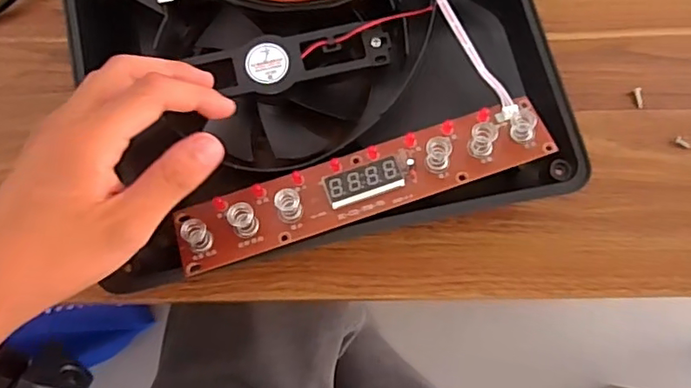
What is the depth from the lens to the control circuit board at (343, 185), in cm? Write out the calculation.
Opposite edges: (178, 246), (543, 124)
True size across the view ≈ 20.7 cm
Apparent size = √((543 - 178)² + (246 - 124)²) = 385 px
Focal length ≈ 560 px
Distance from the camera = focal length · true size / apparent size = 560 · 20.7 / 385 = 30.1 cm
